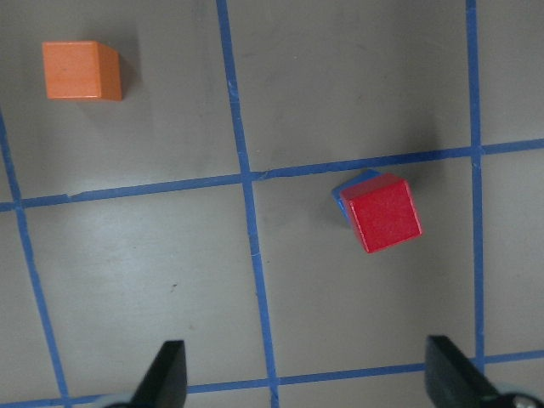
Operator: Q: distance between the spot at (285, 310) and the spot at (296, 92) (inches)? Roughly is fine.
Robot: It's about 9 in.
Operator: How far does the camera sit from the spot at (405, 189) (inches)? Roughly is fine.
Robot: Somewhere near 12 in.
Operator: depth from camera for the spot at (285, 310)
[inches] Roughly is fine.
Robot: About 17 in.
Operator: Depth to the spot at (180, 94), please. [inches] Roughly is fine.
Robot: Maybe 16 in.
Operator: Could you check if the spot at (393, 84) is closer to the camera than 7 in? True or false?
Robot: False.
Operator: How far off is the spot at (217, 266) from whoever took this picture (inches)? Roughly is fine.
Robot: I'd say 17 in.
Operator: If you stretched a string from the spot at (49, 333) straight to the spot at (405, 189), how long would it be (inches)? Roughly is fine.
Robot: I get 16 in.
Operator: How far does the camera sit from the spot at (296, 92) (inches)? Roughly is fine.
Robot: The depth is 16 in.
